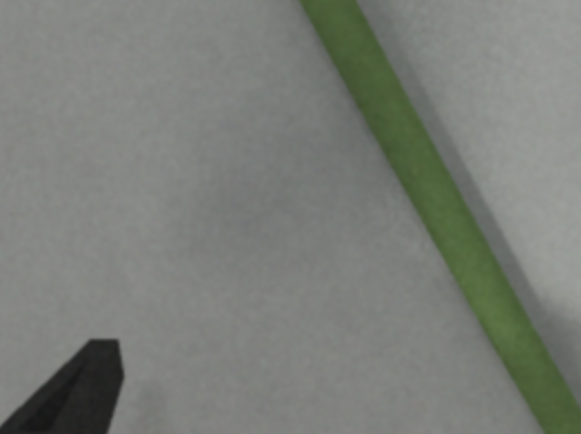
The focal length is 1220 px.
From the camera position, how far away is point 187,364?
164mm

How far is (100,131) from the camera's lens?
0.151 metres

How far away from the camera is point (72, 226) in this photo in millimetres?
158

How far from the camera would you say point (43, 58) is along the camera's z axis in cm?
14.7

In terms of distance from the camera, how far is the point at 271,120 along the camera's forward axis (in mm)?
146
